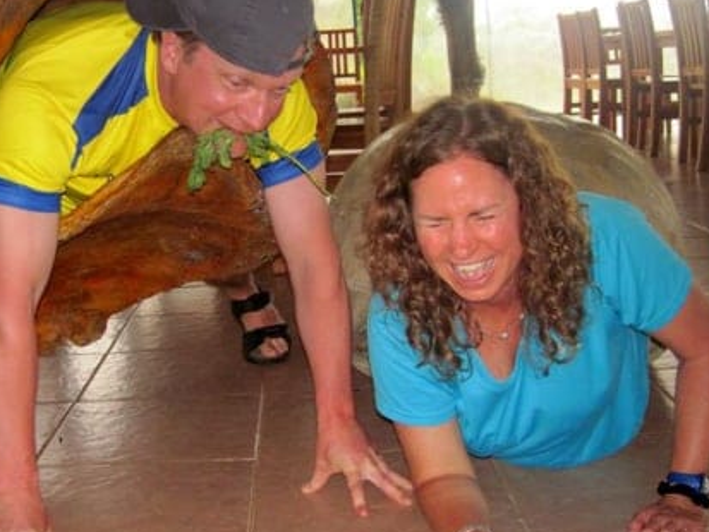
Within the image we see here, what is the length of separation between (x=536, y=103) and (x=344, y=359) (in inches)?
371

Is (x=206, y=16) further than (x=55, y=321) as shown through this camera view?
No

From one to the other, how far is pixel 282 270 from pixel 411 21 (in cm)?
136

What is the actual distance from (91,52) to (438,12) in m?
8.33

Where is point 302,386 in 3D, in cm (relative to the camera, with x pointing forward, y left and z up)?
(267, 13, -31)

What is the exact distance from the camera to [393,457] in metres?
2.20

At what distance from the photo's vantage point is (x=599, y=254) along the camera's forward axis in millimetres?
1655

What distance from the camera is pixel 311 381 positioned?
2701 millimetres

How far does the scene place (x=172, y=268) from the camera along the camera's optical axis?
251 centimetres

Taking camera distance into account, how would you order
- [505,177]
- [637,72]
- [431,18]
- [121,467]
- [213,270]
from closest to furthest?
[505,177]
[121,467]
[213,270]
[637,72]
[431,18]

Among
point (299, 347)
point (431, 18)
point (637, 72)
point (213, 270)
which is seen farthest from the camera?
point (431, 18)

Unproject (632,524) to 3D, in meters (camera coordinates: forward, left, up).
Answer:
(1.72, -0.44, -0.41)

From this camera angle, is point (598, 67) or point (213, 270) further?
point (598, 67)

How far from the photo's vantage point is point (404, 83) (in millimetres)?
4599

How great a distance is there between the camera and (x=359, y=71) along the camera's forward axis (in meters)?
6.24

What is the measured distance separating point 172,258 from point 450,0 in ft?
25.0

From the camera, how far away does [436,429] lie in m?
1.73

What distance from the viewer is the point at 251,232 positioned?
249cm

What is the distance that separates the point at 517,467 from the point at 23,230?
1.04 metres

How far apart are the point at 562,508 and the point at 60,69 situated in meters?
1.15

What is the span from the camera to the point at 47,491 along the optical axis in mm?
2040

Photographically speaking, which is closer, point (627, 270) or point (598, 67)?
point (627, 270)

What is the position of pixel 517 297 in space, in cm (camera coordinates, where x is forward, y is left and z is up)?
(172, -26, -5)
